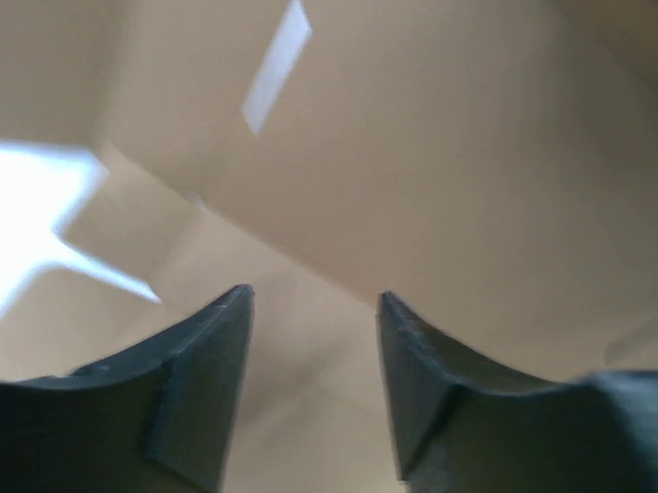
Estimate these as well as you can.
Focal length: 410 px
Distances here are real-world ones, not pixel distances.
1. How far is pixel 249,169 away from pixel 270,466?
Around 181 millimeters, point to point.
2. From where the camera is, is pixel 481,406 the more distant one compared to pixel 332,361?
No.
3. Can you tell me which is farther away, pixel 270,466 or pixel 193,26?
Pixel 193,26, by depth.
4. depth of pixel 249,169
It's 269 millimeters away.
5. Give an estimate of the distance between pixel 241,113 and pixel 248,271.
roughly 112 millimeters
6. What's the distance from my viewpoint to pixel 248,271?
Somewhere near 250 millimeters.
